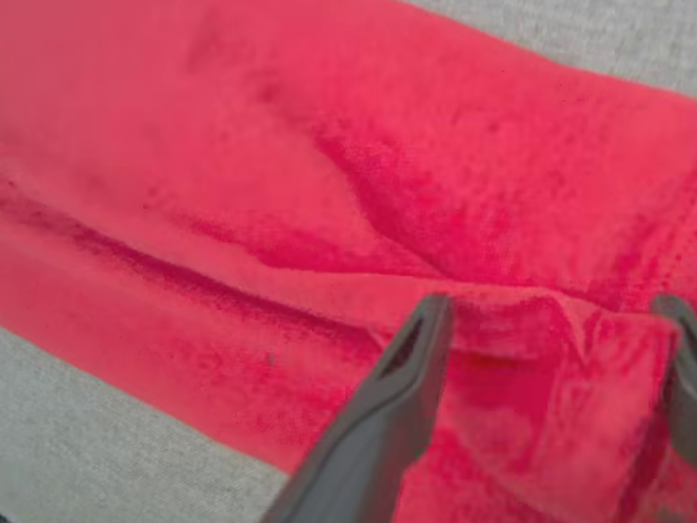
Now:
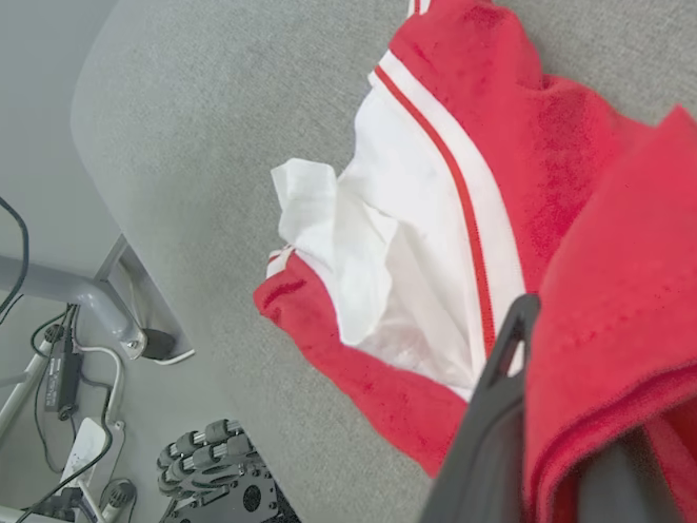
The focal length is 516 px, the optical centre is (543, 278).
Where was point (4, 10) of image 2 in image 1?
out of view
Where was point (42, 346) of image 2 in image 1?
out of view
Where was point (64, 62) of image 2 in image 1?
out of view
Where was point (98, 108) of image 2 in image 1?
out of view
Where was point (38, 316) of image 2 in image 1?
out of view
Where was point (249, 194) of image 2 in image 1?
out of view
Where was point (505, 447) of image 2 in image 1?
on the gripper
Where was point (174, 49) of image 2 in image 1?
out of view
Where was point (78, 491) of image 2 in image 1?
out of view
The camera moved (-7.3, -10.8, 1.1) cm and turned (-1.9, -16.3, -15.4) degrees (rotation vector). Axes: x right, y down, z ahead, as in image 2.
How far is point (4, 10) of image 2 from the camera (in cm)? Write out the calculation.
Same point in image 1: out of view, so can't triangulate
Depth ≈ 64.0 cm
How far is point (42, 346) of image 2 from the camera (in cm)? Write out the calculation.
Same point in image 1: out of view, so can't triangulate
Depth ≈ 111.4 cm
